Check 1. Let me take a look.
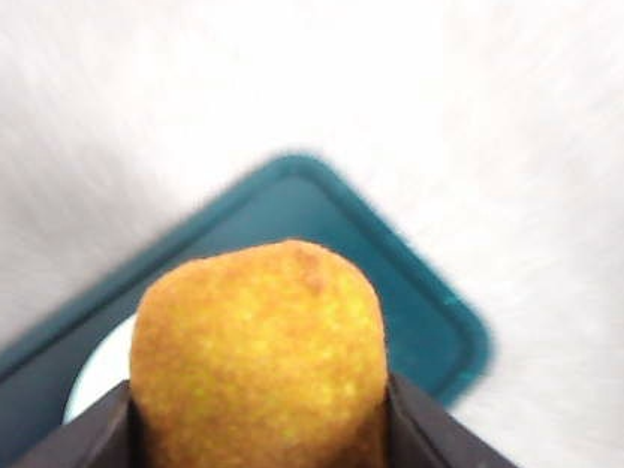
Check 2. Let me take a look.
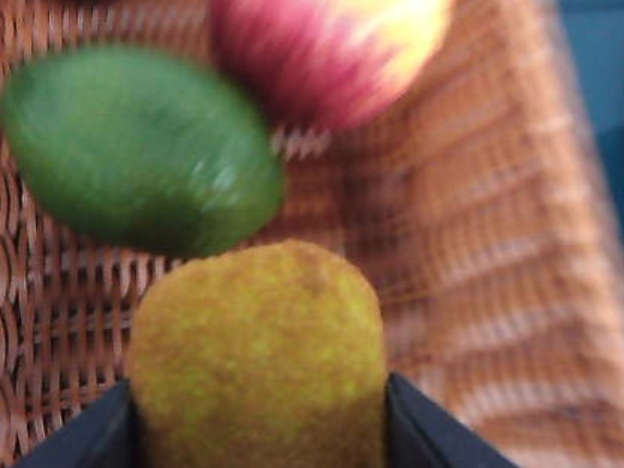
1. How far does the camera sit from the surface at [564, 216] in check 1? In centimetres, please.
41.8 centimeters
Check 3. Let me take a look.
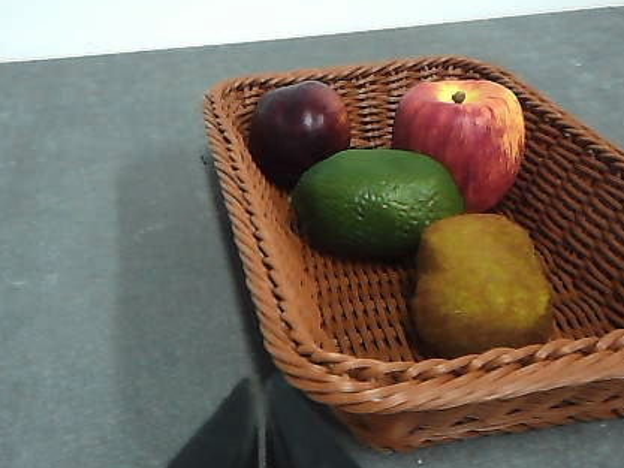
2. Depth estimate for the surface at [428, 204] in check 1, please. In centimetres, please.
40.7 centimeters
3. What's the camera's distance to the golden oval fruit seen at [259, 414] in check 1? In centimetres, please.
10.9 centimeters
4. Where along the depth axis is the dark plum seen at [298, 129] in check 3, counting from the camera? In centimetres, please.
38.3 centimeters
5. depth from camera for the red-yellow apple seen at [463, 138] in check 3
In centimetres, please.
35.2 centimeters
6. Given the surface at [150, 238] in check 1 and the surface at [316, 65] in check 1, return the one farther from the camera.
the surface at [316, 65] in check 1
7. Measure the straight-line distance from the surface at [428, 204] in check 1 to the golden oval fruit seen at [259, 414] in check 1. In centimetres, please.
31.1 centimeters
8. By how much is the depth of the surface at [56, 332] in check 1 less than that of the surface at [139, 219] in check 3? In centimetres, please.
7.1 centimeters
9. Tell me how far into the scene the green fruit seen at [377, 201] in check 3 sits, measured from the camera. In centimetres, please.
32.0 centimeters
